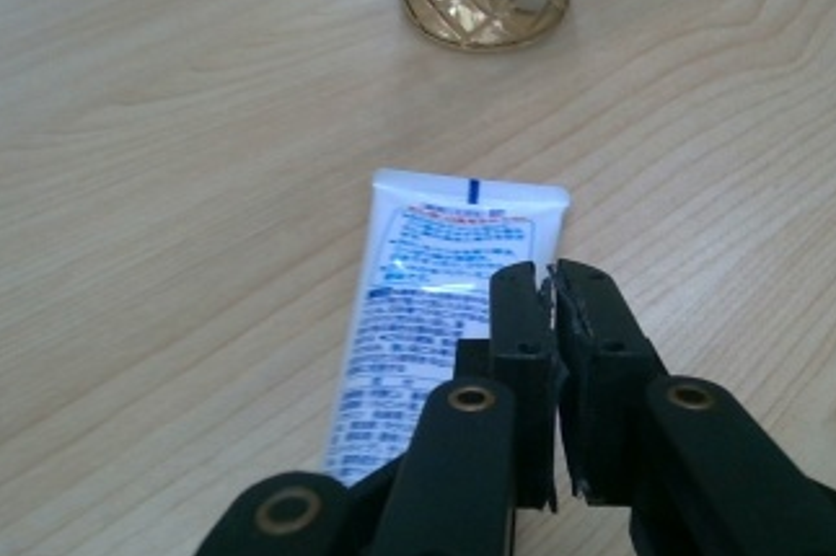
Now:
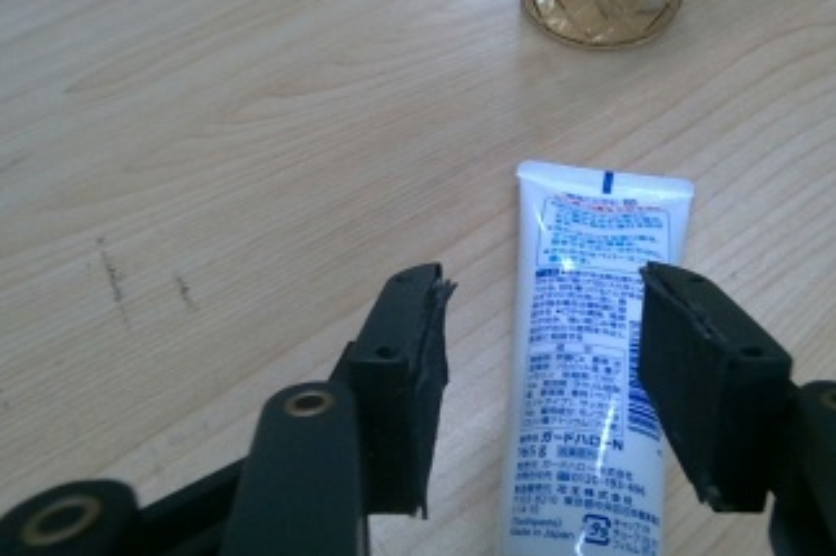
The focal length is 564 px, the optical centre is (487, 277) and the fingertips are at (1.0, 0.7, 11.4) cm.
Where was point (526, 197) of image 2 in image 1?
[376, 209]
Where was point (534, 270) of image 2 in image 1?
[366, 290]
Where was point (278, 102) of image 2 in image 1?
[121, 109]
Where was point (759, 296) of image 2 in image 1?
[642, 315]
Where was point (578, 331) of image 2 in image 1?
[401, 361]
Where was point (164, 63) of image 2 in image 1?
out of view
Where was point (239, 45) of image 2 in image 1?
[86, 49]
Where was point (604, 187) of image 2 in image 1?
[469, 197]
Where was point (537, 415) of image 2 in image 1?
[337, 464]
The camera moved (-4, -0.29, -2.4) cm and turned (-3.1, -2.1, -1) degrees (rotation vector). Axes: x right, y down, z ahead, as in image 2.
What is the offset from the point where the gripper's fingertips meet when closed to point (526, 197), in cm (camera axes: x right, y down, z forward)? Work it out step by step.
Match in image 1: (376, 209)
Lens distortion: small
Without the rotation = (376, 209) rotated by (3.1, 2.1, 1) degrees = (398, 177)
Parallax in x = 398 − 526 = -128 px
Pixels from centre = 398 − 487 = -89 px
Depth = (focal length × move right − pixels from centre × move ahead) ÷ parallax = (564 × (-4) − (-89) × (-2.4)) ÷ (-128) = (-2256 − 213.6) ÷ (-128) = -2469.6 ÷ (-128) = 19.3 cm
Right of the camera = (x − centre x) × depth ÷ focal length = (526 − 487) × 19.3 ÷ 564 = 1.3 cm
Down from the camera = (y − centre y) × depth ÷ focal length = (197 − 277) × 19.3 ÷ 564 = -2.7 cm
From the fingertips = (right, down, depth) − fingertips = (1.3, -2.7, 19.3) − (1.0, 0.7, 11.4) = (0.3, -3.4, 7.9) cm
Between the fingers? no
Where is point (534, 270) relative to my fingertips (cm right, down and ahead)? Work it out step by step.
Match in image 1: (366, 290)
Lens distortion: small
Without the rotation = (366, 290) rotated by (3.1, 2.1, 1) degrees = (387, 258)
Parallax in x = 387 − 534 = -147 px
Pixels from centre = 387 − 487 = -100 px
Depth = (focal length × move right − pixels from centre × move ahead) ÷ parallax = (564 × (-4) − (-100) × (-2.4)) ÷ (-147) = (-2256 − 240) ÷ (-147) = -2496 ÷ (-147) = 17.0 cm
Right of the camera = (x − centre x) × depth ÷ focal length = (534 − 487) × 17.0 ÷ 564 = 1.4 cm
Down from the camera = (y − centre y) × depth ÷ focal length = (270 − 277) × 17.0 ÷ 564 = -0.2 cm
From the fingertips = (right, down, depth) − fingertips = (1.4, -0.2, 17.0) − (1.0, 0.7, 11.4) = (0.4, -0.9, 5.6) cm
Between the fingers? no
